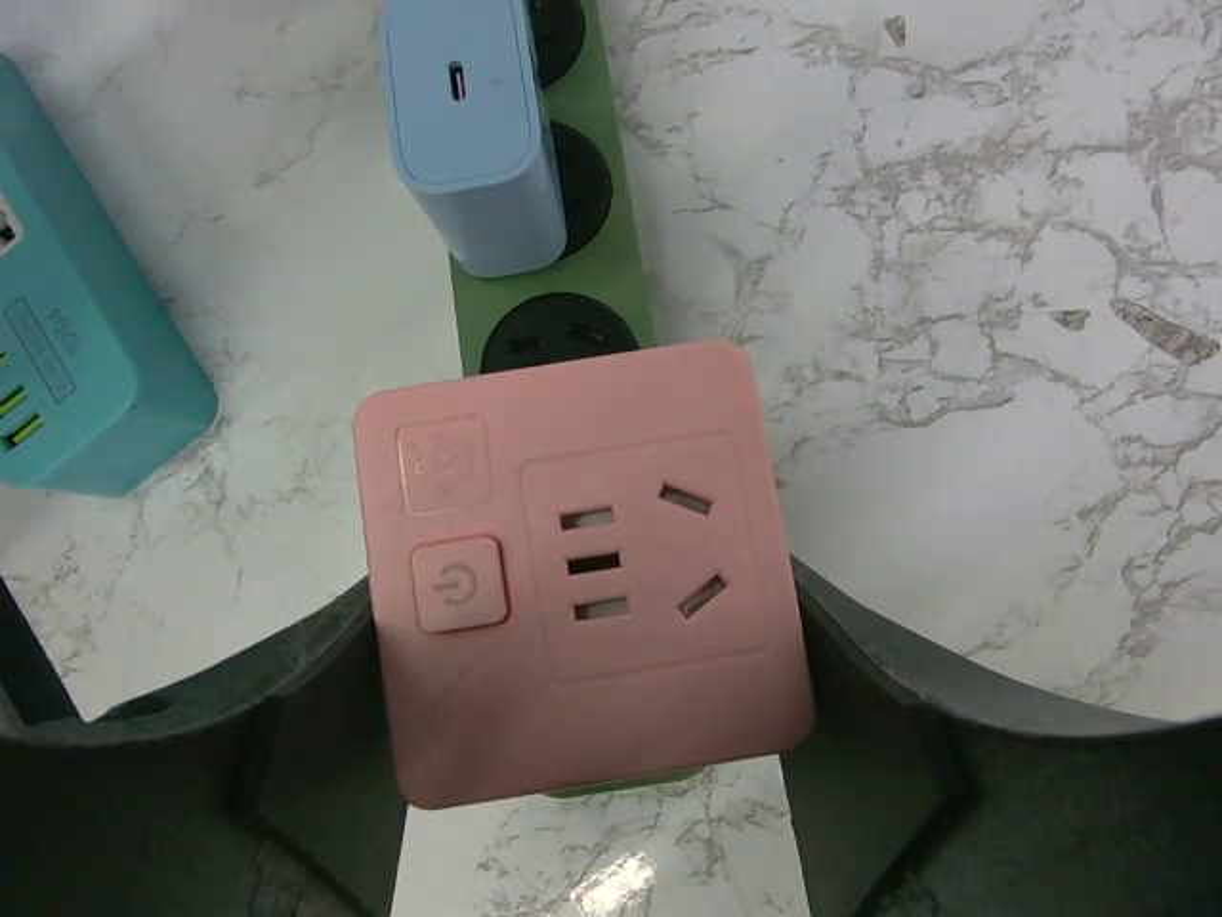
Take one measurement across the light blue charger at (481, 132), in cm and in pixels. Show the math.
Actual span ≈ 2.8 cm
Edges: (391, 147), (548, 122)
Apparent span = √((548 - 391)² + (147 - 122)²) = 159 px
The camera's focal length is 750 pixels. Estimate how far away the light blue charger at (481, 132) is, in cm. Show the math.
Distance from the camera = focal length × actual span / apparent span = 750 × 2.8 / 159 = 13.2 cm
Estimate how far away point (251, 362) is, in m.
0.223
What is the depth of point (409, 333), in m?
0.216
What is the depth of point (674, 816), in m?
0.190
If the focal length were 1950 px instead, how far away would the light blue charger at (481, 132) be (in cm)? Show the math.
Distance from the camera = focal length × actual span / apparent span = 1950 × 2.8 / 159 = 34.3 cm
